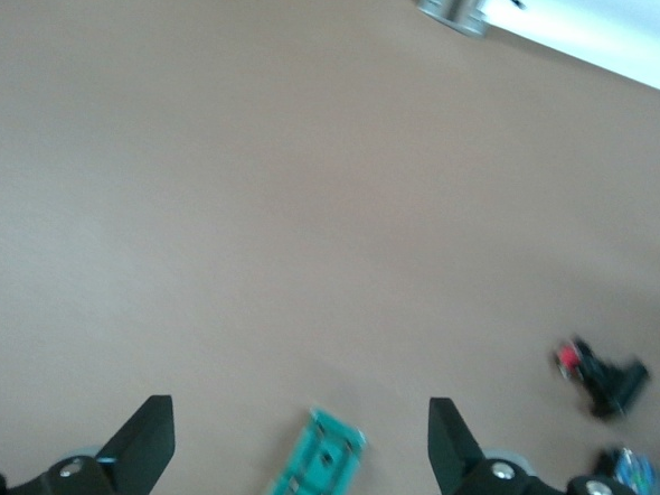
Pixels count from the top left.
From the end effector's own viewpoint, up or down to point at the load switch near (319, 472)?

Camera frame says down.

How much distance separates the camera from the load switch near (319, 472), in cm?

Its depth is about 28 cm.

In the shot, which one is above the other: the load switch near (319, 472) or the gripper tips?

In the shot, the gripper tips are above the load switch near (319, 472).

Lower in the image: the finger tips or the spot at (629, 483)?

The spot at (629, 483) is lower in the image.

